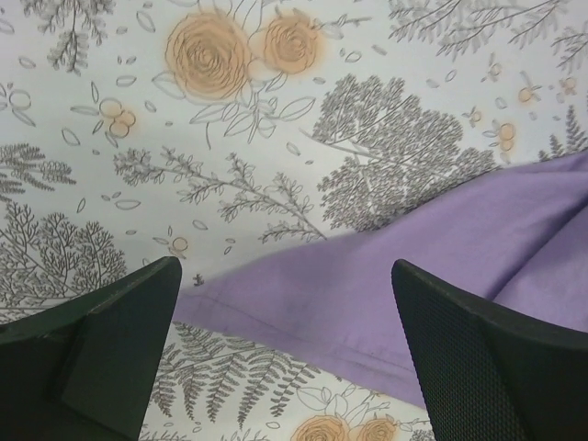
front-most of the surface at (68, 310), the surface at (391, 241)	The surface at (68, 310).
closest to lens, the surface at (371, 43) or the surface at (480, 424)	The surface at (480, 424).
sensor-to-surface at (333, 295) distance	211 millimeters.
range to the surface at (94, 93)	162 millimeters.
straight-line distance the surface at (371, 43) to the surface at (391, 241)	108 millimeters.
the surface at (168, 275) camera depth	138 millimeters.
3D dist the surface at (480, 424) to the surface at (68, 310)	103 millimeters.
